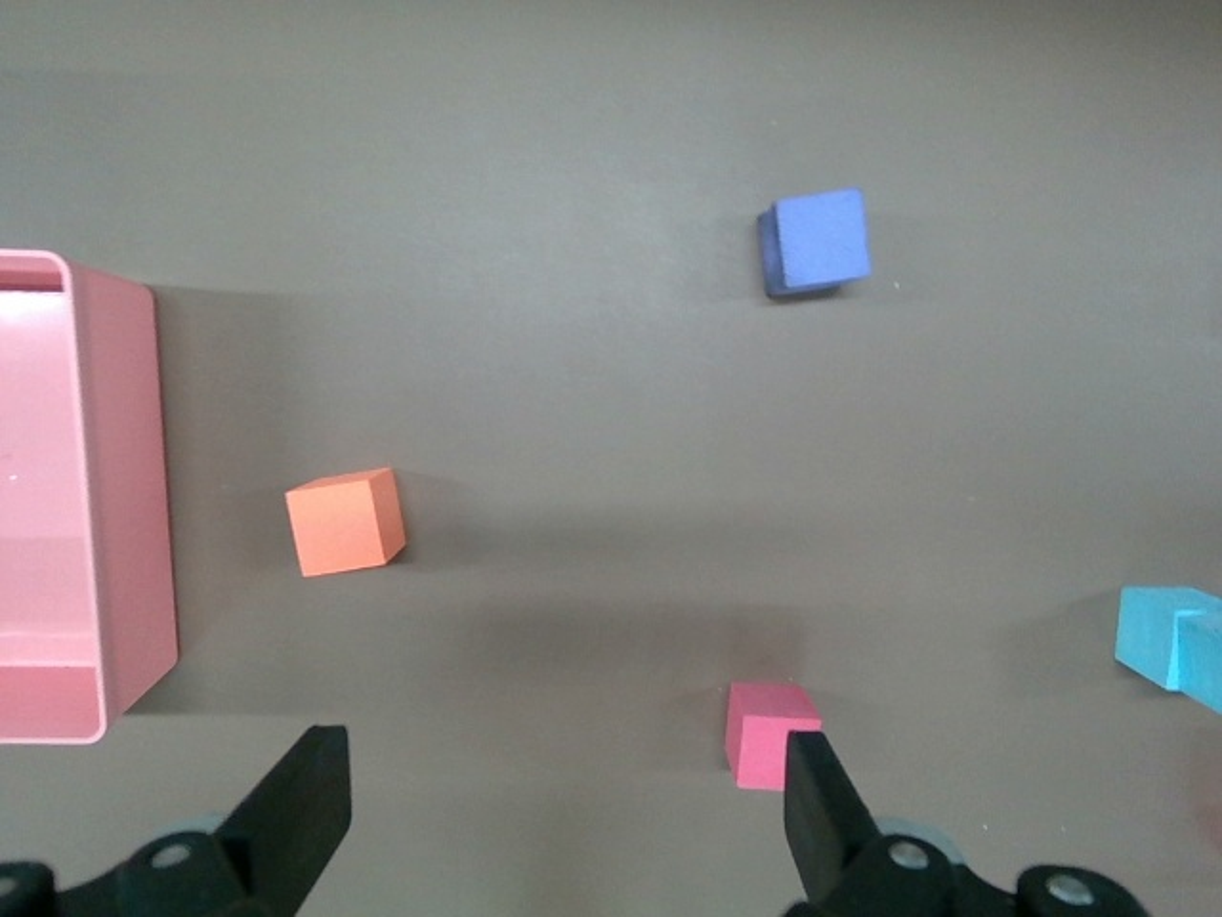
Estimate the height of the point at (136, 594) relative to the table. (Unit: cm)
approx. 5.6 cm
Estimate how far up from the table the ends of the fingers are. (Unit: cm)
approx. 41.6 cm
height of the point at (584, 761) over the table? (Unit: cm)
approx. 0.0 cm
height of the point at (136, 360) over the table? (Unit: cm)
approx. 3.4 cm
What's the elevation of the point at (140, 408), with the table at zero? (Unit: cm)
approx. 3.3 cm
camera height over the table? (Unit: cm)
approx. 57.0 cm
